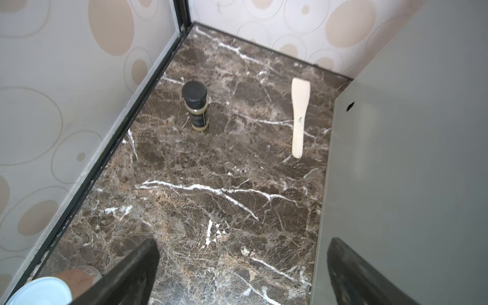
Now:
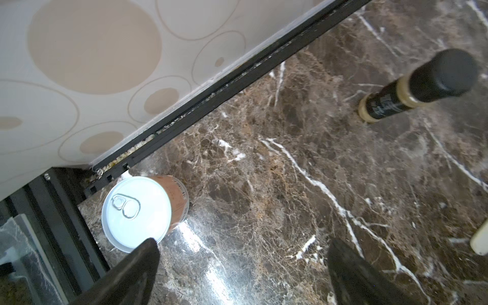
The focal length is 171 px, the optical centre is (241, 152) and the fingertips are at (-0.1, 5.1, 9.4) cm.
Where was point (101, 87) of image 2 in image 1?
out of view
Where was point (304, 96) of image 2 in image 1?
[155, 141]
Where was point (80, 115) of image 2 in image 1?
out of view
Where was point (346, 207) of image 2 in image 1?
[219, 187]
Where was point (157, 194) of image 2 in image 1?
[55, 289]
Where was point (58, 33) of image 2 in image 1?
out of view
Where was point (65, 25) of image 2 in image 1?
out of view
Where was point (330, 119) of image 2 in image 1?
[179, 143]
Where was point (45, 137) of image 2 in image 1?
out of view
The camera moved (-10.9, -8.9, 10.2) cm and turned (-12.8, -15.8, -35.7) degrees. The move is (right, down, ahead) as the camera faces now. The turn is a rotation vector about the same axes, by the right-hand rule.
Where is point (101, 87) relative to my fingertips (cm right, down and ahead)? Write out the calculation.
In image 1: out of view, so can't triangulate
Depth ~ 19.1 cm
Right of the camera ~ -15.7 cm
Down from the camera ~ -6.8 cm
From the fingertips = (right, down, depth) - fingertips = (-15.7, -6.8, 19.1) - (-0.1, 5.1, 9.4) = (-15.6, -11.9, 9.7) cm
Between the fingers? no
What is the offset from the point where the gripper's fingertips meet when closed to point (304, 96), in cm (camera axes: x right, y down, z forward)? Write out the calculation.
In image 1: (155, 141)
Lens distortion: small
Corrected for the turn = (155, 141) rotated by (12.8, 15.8, 35.7) degrees = (235, 72)
Parallax in x = 235 - 304 = -69 px
Pixels from centre = 235 - 241 = -6 px
Depth = (focal length * move right - pixels from centre * move ahead) / parallax = (171 * (-10.9) - (-6) * 10.2) / (-69) = (-1863.9 - (-61.2)) / (-69) = -1802.7 / (-69) = 26.1 cm
Right of the camera ~ 9.6 cm
Down from the camera ~ -8.1 cm
From the fingertips = (right, down, depth) - fingertips = (9.6, -8.1, 26.1) - (-0.1, 5.1, 9.4) = (9.7, -13.2, 16.7) cm
Between the fingers? no
